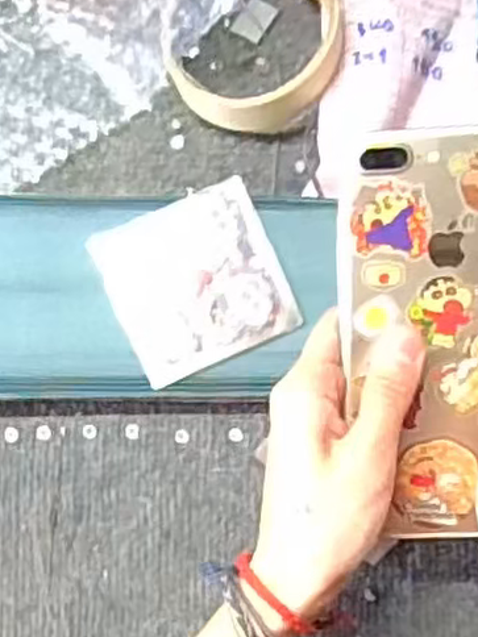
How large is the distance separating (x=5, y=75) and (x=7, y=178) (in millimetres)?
55

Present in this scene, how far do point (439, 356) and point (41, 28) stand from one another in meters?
0.271

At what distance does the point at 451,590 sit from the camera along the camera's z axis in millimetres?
388

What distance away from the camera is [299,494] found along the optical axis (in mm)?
314

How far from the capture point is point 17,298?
1.332 ft

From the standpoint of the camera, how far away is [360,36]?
44.0 centimetres

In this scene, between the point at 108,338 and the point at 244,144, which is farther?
the point at 244,144

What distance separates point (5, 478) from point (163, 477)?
0.253 feet

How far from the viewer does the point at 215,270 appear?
0.406 metres

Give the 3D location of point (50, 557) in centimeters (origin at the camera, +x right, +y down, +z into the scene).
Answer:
(-9.0, 11.4, 39.2)

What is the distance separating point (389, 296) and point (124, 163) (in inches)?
6.97

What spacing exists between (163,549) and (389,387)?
14.4 centimetres

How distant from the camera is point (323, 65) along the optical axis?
1.429 ft

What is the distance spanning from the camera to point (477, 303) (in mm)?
330

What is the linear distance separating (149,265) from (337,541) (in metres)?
0.162

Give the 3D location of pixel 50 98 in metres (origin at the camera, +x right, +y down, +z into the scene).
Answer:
(-0.097, -0.111, 0.451)

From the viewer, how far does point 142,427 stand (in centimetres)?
40.8

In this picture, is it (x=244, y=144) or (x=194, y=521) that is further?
(x=244, y=144)

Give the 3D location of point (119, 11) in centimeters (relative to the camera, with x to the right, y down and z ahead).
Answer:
(-6.1, -15.0, 44.8)

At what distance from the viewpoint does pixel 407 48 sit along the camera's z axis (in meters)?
0.441

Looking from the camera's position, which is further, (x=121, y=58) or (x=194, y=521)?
(x=121, y=58)
